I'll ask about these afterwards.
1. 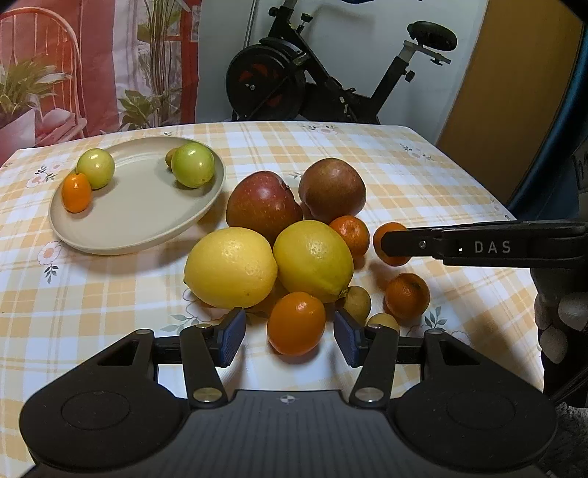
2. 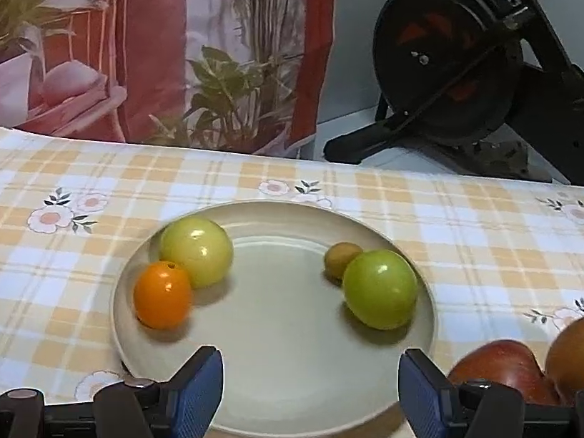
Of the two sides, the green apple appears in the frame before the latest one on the left.
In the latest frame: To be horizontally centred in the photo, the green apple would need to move left.
